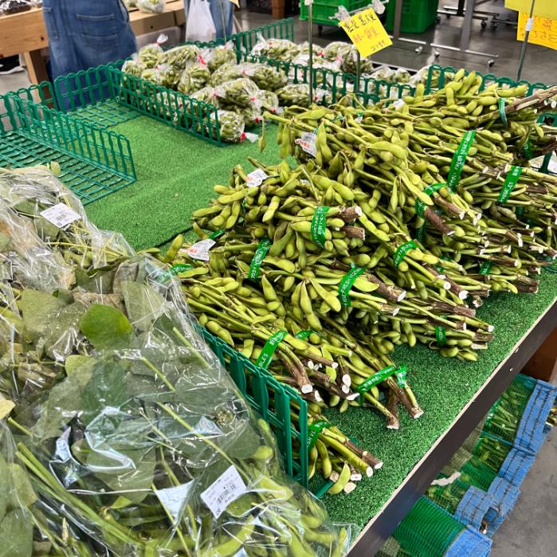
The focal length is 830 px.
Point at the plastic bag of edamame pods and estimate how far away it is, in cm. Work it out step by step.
Position in the image: (301, 96)
Endpoints: (276, 94), (331, 99)
Size in pixels = sqrt((331 - 276)^2 + (99 - 94)^2) = 55 px
True size ≈ 18.0 cm
Depth = focal length * true size / size in pixels = 830 * 18.0 / 55 = 271.6 cm
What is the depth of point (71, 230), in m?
1.639
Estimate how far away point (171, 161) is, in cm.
243.9
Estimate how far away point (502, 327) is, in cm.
182.0
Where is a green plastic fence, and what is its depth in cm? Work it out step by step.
Position in the image: (132, 101)
Endpoints: (54, 84), (218, 122)
Size in pixels = sqrt((218 - 54)^2 + (122 - 84)^2) = 168 px
True size ≈ 55.5 cm
Depth = focal length * true size / size in pixels = 830 * 55.5 / 168 = 274.2 cm
